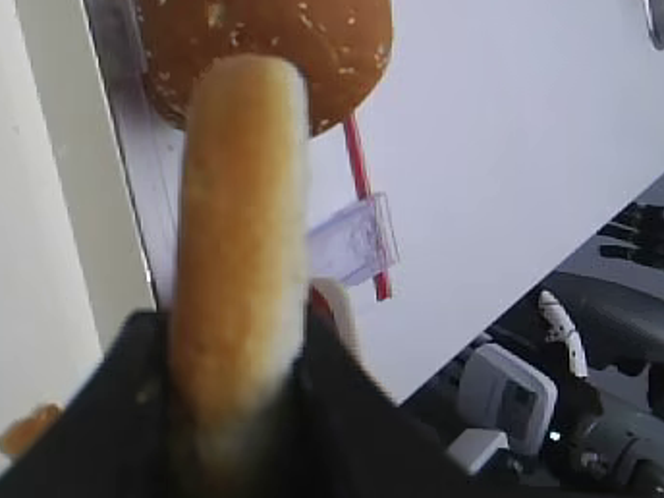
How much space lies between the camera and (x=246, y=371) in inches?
3.91

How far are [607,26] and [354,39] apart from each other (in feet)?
1.785

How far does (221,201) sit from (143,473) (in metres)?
0.032

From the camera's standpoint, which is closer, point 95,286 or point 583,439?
point 95,286

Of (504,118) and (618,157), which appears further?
(618,157)

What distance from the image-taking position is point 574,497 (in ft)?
1.623

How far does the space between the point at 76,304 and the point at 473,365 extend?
2.102ft

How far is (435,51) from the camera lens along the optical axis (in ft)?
1.822

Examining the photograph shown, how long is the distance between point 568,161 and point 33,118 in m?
0.489

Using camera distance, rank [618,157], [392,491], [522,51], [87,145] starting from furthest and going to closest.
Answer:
[618,157], [522,51], [87,145], [392,491]

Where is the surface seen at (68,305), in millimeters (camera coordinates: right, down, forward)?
(-92, 20, 325)

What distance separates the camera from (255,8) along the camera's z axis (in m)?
0.300

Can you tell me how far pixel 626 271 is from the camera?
1.354 metres

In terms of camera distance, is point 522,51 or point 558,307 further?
point 558,307

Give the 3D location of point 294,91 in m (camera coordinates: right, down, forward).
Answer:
(-0.005, -0.019, 0.115)

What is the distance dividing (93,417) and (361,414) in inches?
0.99

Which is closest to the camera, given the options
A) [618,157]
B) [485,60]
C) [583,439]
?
[485,60]

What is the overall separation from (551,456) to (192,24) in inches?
27.18

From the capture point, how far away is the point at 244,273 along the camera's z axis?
0.101m

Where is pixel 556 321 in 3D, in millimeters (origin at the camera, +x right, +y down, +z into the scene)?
(205, 65, 915)

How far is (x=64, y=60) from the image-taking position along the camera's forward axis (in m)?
0.309

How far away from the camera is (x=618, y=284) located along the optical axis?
1217 mm

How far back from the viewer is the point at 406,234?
1.715 feet
